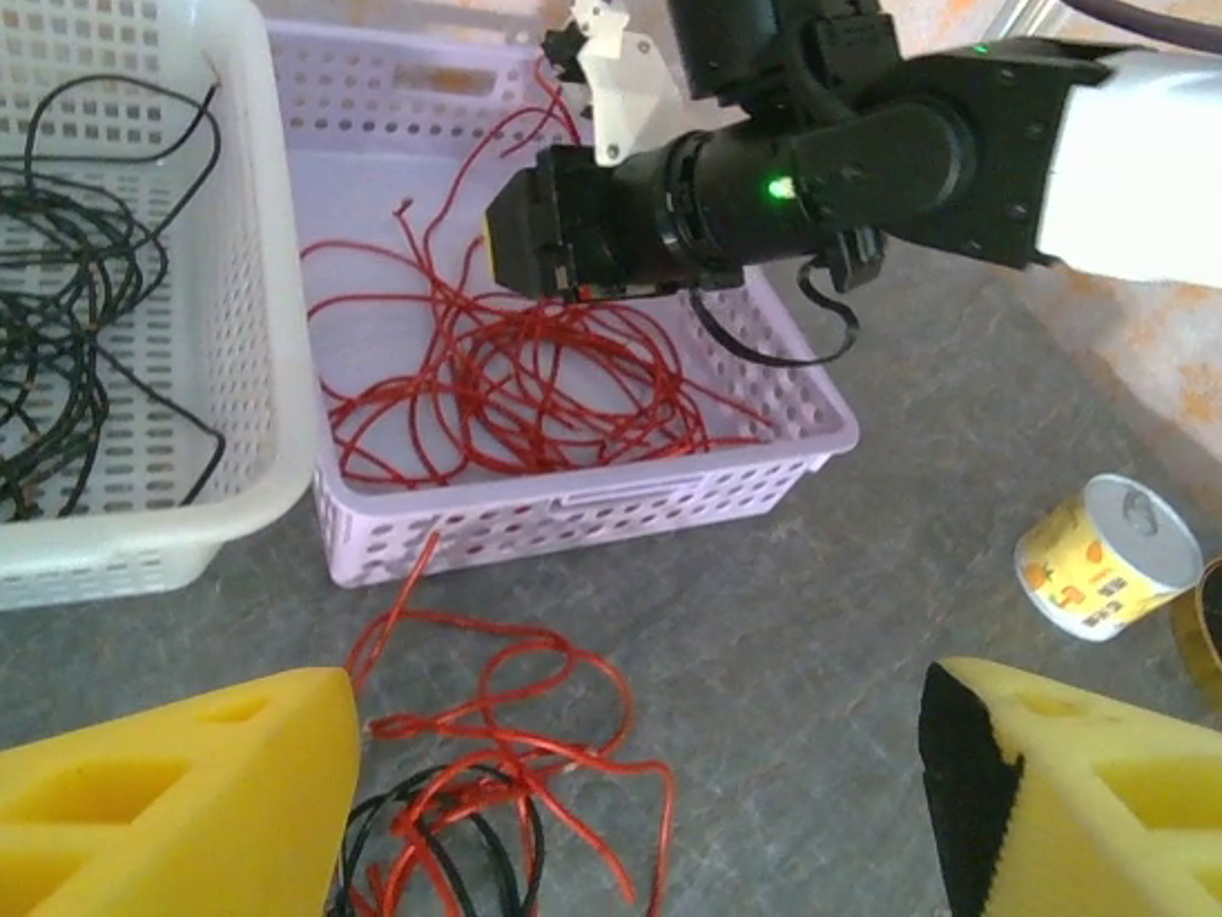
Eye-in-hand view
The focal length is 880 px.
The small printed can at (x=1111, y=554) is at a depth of 0.467 metres.
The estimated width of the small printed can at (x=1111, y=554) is 0.097 metres.
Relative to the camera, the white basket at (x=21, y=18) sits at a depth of 0.439 metres.
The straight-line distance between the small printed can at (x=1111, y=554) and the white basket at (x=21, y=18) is 0.631 metres.
